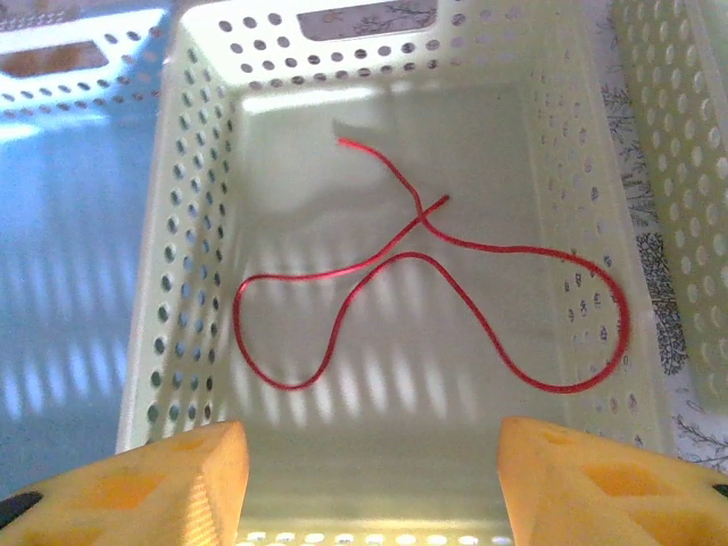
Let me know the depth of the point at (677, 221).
23 cm.

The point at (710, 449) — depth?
22 cm.

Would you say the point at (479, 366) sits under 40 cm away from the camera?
Yes.

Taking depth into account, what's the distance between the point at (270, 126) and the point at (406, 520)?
26 cm.

